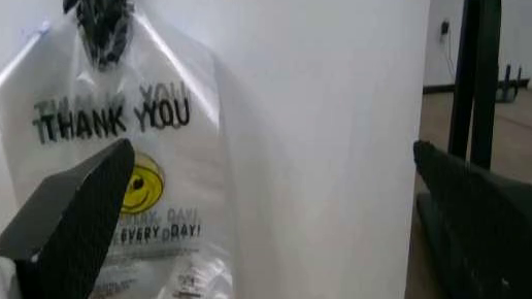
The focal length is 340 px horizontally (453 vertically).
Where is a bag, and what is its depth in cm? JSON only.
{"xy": [88, 85], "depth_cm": 48.7}
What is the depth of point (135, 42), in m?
0.480
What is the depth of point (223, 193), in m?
0.482
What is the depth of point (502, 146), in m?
1.731
